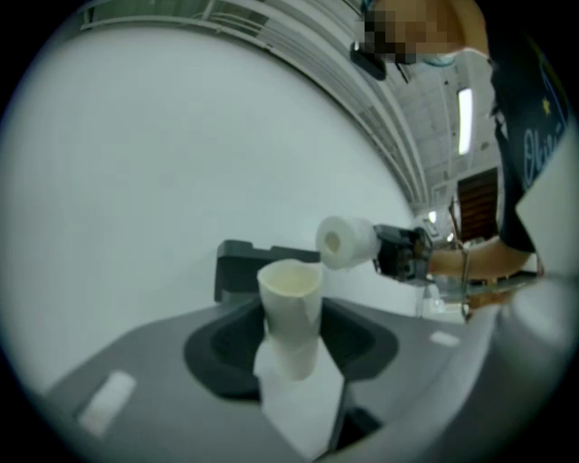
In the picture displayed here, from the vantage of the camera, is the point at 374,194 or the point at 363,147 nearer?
the point at 374,194

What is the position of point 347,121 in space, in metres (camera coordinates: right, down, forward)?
(0.552, -1.075, 1.070)

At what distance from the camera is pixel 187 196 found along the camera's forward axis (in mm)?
206

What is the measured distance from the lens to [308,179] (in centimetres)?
42.2

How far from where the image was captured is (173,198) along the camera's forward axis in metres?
0.190

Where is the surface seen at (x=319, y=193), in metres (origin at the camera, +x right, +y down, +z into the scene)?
(0.094, -0.123, 0.439)

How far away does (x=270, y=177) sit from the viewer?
0.328 meters

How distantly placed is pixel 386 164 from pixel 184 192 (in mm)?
2653

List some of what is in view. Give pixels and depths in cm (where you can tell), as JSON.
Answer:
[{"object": "holder", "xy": [241, 262]}, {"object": "roll", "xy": [343, 241], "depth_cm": 22.0}, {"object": "tube", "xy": [291, 313]}]

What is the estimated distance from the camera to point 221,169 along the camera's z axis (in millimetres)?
254

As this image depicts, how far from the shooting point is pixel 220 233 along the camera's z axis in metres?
0.230

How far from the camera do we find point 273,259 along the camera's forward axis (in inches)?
6.97

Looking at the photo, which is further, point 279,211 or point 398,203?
point 398,203

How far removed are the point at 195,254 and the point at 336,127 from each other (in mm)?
1046

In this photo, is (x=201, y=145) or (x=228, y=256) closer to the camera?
(x=228, y=256)

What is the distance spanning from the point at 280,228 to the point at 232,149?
0.722 ft

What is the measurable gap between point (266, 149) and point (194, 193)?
230 millimetres

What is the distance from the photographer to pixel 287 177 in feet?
1.195
